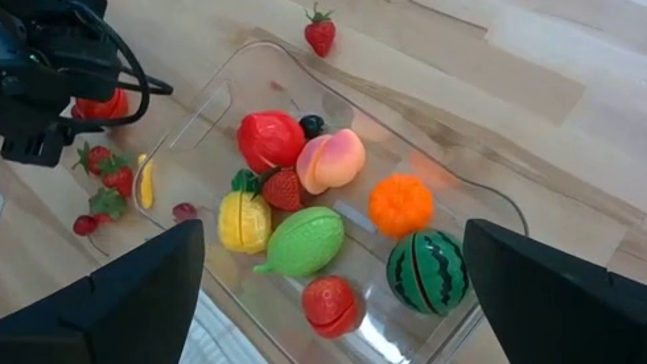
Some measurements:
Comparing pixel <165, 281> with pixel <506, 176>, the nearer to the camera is pixel <165, 281>.
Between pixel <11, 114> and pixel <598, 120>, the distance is forty-five centimetres.
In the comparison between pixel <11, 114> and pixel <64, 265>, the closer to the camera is pixel <11, 114>.
